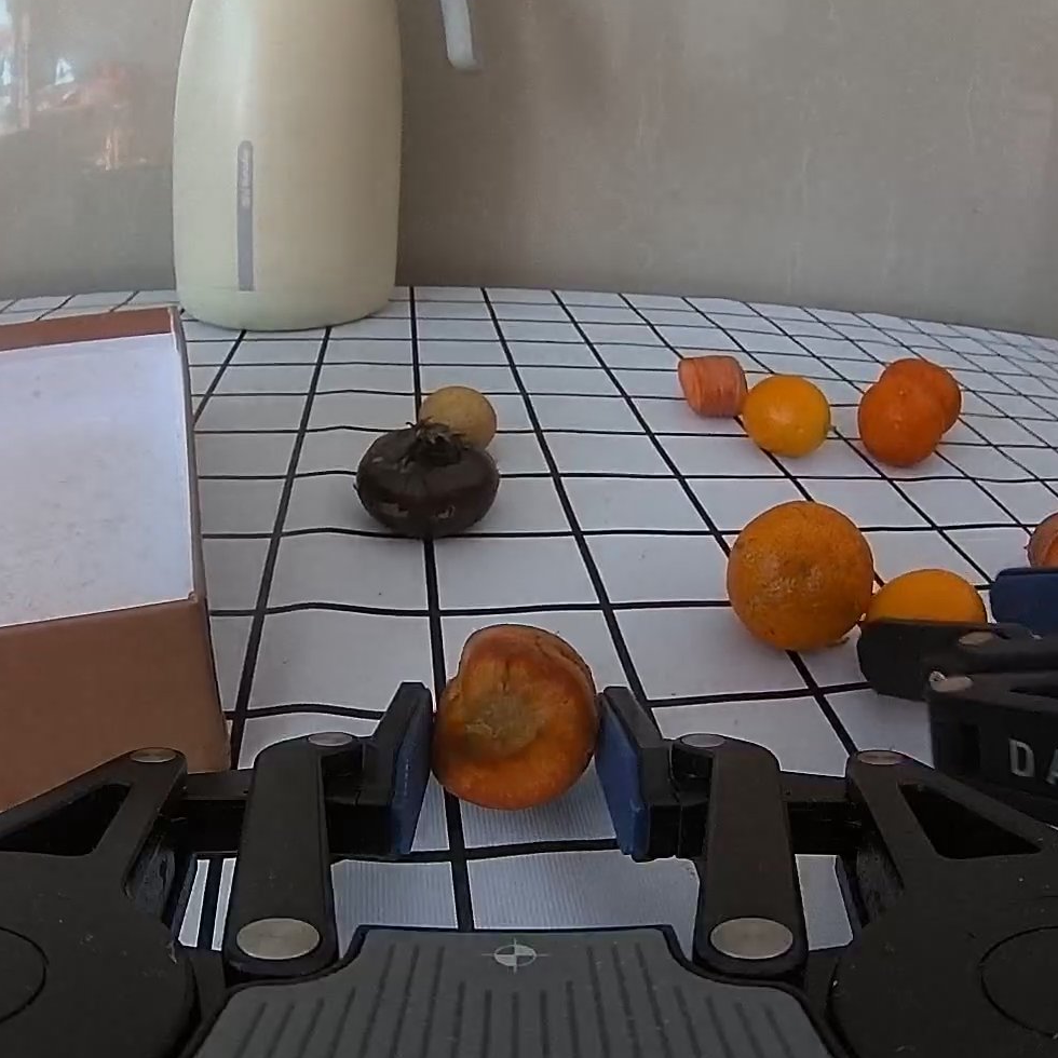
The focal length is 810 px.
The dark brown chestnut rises 0.028 m from the table.
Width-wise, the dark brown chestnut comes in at 0.041 m.
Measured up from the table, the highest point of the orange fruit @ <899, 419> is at 0.034 m.
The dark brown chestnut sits 0.241 m from the camera.
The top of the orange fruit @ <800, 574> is 0.036 m above the table.
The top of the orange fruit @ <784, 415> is 0.030 m above the table.
